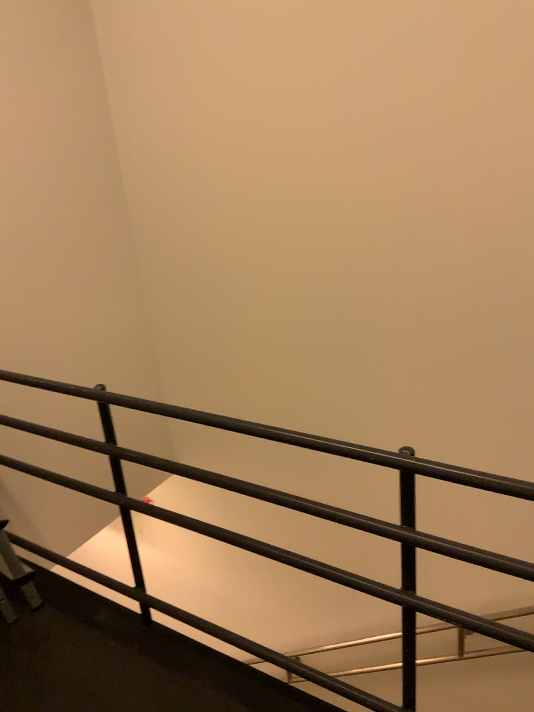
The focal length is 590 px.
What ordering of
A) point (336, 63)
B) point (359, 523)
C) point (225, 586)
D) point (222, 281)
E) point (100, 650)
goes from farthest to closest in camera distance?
point (225, 586) → point (222, 281) → point (336, 63) → point (100, 650) → point (359, 523)

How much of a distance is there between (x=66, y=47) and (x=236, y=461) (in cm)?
222

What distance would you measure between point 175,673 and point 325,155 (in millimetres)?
1942

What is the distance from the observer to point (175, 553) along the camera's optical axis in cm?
405

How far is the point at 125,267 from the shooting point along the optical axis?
10.3 ft

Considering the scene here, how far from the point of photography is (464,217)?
7.15 ft

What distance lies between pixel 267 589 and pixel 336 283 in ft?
6.67

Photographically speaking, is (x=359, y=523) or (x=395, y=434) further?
(x=395, y=434)

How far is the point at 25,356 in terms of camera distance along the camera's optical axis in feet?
8.71

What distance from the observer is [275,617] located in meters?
3.54

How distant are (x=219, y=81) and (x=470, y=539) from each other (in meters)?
2.27

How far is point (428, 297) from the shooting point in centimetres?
237

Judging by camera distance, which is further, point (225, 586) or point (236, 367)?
point (225, 586)

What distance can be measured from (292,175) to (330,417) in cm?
113

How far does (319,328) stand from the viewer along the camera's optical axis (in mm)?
2705

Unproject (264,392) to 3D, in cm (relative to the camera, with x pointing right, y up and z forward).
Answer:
(-1, -22, 300)

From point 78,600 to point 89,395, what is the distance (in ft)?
3.12

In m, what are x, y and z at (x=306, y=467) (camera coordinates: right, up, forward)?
(0.21, -0.62, 3.08)

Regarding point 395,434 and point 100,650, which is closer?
point 100,650

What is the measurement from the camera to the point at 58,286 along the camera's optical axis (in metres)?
2.78

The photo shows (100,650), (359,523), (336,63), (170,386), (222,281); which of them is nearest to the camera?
(359,523)

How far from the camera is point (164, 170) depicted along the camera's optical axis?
2869 mm

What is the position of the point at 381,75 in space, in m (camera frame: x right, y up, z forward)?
(0.42, 1.00, 2.16)
